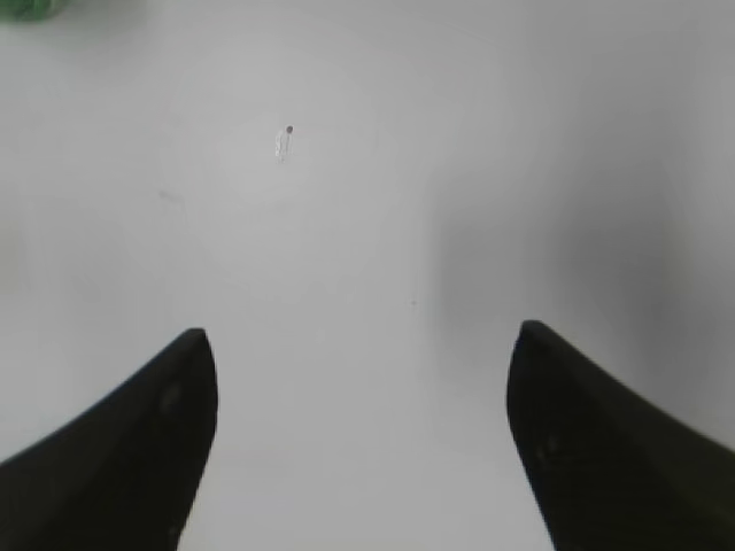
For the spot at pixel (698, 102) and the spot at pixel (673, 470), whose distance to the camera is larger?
I'd go with the spot at pixel (698, 102).
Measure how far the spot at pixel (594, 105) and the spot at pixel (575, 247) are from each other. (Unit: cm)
Just about 7.4 centimeters.
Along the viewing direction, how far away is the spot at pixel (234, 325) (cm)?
I'd estimate 32.7 centimeters.
